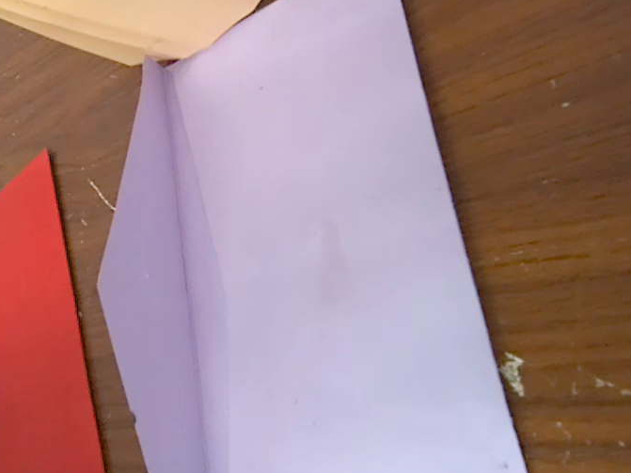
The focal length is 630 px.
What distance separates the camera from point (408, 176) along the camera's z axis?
0.24 m

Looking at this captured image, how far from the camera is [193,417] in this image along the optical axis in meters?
0.25

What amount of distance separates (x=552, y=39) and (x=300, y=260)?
0.359 ft

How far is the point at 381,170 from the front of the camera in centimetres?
24.3

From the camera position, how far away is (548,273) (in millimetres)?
217

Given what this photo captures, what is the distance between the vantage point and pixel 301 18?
0.27 meters

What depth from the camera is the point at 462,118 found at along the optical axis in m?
0.24

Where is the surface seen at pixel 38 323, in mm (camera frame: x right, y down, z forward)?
(-148, 44, 311)

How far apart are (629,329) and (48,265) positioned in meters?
0.25

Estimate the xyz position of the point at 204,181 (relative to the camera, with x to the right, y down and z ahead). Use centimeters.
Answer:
(-5.0, -2.3, 27.6)

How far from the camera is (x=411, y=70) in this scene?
0.24 meters

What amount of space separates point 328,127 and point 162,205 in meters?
0.08

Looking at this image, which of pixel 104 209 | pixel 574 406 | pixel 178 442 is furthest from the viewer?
pixel 104 209

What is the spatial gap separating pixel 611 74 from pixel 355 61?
0.08 meters

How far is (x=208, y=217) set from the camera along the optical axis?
10.68 inches

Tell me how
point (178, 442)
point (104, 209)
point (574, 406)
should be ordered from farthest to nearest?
point (104, 209)
point (178, 442)
point (574, 406)

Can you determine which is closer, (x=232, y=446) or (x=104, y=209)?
(x=232, y=446)

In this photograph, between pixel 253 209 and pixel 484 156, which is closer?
pixel 484 156

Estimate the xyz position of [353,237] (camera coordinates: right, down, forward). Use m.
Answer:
(0.012, 0.000, 0.246)

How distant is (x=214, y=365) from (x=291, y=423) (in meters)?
0.04

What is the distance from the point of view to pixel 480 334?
22.2 cm

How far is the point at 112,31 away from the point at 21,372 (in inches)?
6.94
